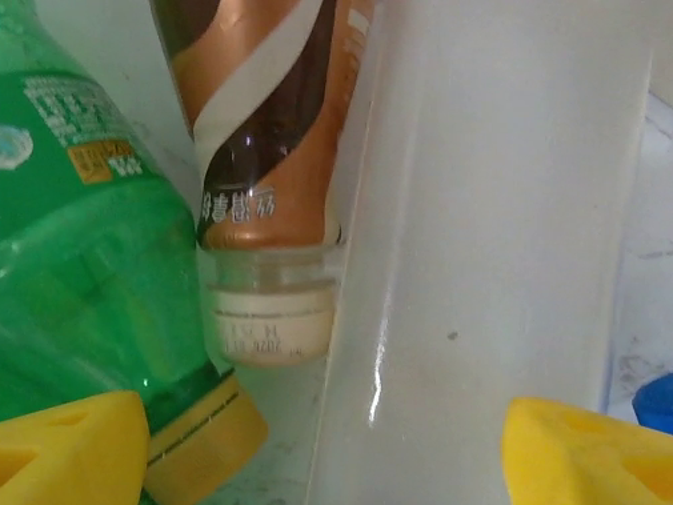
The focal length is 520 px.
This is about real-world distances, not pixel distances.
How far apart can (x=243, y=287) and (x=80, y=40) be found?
0.332 feet

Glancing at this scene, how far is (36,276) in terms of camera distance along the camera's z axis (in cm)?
9.7

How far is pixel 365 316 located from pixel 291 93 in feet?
0.23

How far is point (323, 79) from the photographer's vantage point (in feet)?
0.38

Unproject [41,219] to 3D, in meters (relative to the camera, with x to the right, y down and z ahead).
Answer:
(-0.056, -0.006, 0.097)

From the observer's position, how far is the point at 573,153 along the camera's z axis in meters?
0.16

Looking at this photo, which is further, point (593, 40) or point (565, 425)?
point (593, 40)

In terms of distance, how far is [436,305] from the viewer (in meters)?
0.15

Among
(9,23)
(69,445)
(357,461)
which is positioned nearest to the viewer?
(69,445)

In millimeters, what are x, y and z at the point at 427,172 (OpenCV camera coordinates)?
(27, -24, 158)

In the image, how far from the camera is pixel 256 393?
0.15 meters

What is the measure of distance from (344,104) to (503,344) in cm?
8.3

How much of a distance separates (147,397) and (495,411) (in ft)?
0.32

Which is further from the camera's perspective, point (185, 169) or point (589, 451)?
point (185, 169)

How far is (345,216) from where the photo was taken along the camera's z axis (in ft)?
0.51

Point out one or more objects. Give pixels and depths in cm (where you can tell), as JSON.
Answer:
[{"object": "brown-orange bottle", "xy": [261, 88], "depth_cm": 11.4}, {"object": "clear bottle", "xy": [480, 276]}]

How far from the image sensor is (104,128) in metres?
0.11

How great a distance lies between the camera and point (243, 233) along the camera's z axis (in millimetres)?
118
